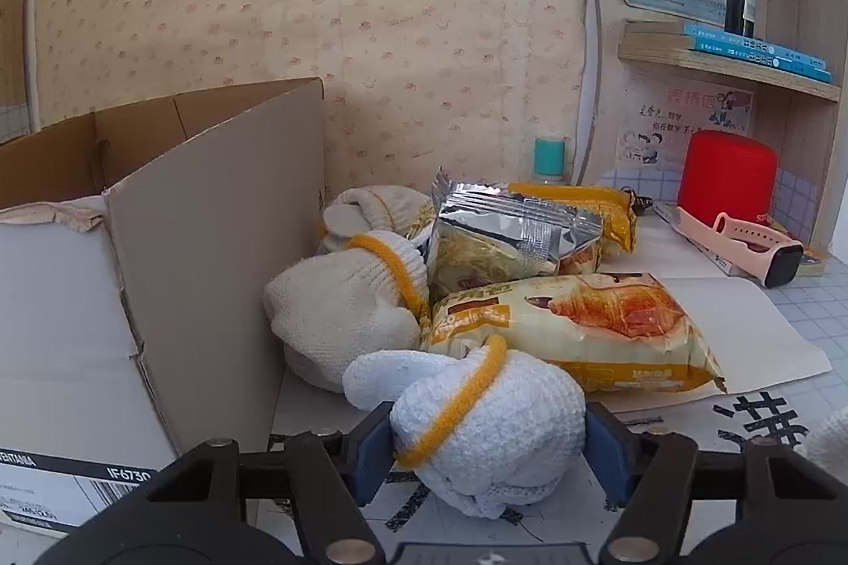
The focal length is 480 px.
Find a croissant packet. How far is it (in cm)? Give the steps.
Position in the image: (575, 329)
Edge pixels: (431, 333), (701, 333)
Size in the image = 701 - 431 = 270 px
Actual size ≈ 10.6 cm
Distance from the camera = focal length · actual size / size in the image = 480 · 10.6 / 270 = 18.8 cm
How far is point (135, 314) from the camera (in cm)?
8.1
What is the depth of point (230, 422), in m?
0.133
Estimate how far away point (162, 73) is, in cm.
33.7
